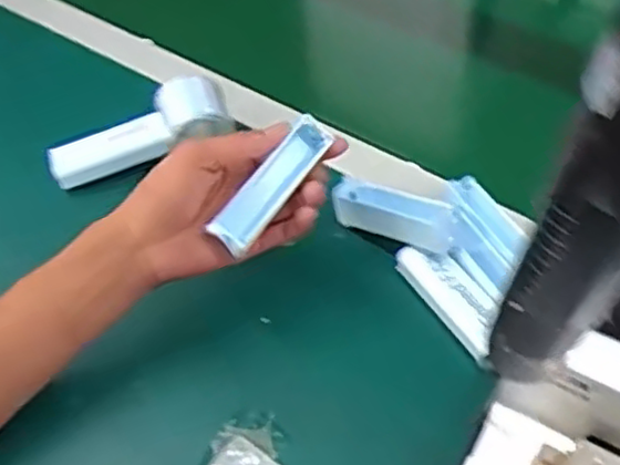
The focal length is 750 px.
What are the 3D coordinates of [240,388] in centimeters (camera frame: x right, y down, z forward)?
(-4.7, 10.7, 51.3)

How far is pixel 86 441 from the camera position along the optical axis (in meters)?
0.494

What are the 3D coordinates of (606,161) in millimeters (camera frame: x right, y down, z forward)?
(75, -18, 186)

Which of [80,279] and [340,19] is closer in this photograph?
[80,279]

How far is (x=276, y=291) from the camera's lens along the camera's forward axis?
556 millimetres

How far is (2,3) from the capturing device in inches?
32.95

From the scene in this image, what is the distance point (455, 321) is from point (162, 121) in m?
0.298

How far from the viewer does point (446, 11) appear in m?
1.537

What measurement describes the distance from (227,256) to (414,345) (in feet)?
0.476

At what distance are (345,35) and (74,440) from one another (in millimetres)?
1246

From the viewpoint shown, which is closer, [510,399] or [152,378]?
[510,399]

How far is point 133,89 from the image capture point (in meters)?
0.696

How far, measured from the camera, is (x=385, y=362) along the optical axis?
1.700ft

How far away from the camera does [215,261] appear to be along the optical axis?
19.71 inches

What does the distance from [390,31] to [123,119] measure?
105.2 cm

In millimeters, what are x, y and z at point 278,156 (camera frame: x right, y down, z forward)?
(-21, -50, 497)

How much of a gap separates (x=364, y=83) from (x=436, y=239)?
118.7 cm

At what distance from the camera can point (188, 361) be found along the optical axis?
0.532 metres

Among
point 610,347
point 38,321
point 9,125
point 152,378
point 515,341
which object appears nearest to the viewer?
point 515,341

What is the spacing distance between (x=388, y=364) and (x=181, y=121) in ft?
0.847

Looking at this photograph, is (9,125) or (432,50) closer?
(9,125)

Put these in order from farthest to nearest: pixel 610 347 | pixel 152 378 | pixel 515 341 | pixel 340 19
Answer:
pixel 340 19, pixel 152 378, pixel 610 347, pixel 515 341

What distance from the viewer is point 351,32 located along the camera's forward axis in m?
1.581
